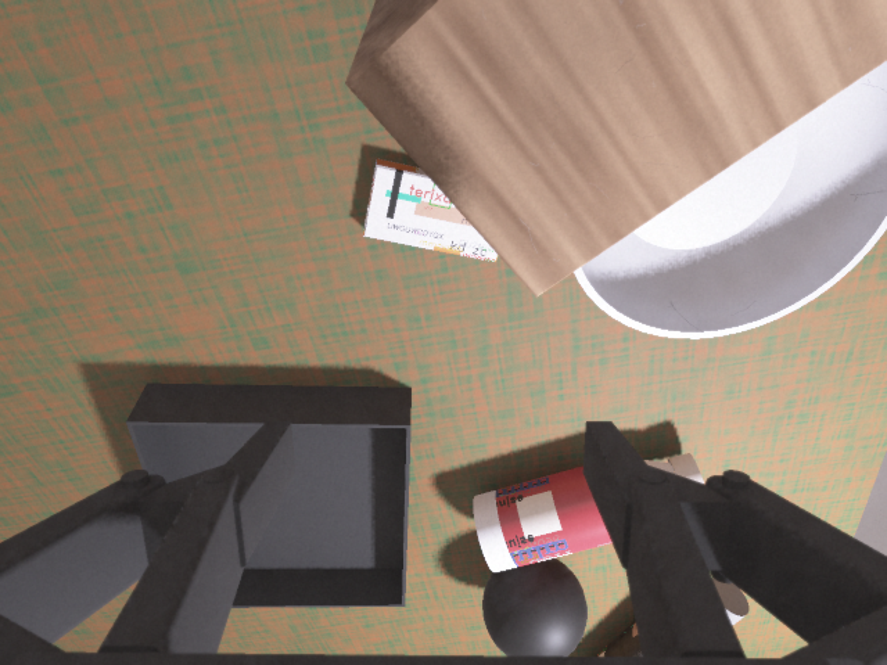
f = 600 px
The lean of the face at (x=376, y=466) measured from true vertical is 90 degrees.
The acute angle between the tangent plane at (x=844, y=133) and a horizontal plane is 37 degrees.
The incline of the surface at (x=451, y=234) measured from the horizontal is 0 degrees.
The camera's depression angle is 54 degrees.
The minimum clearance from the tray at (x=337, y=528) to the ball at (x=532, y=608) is 53 mm.
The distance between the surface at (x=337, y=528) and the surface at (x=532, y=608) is 139 mm.
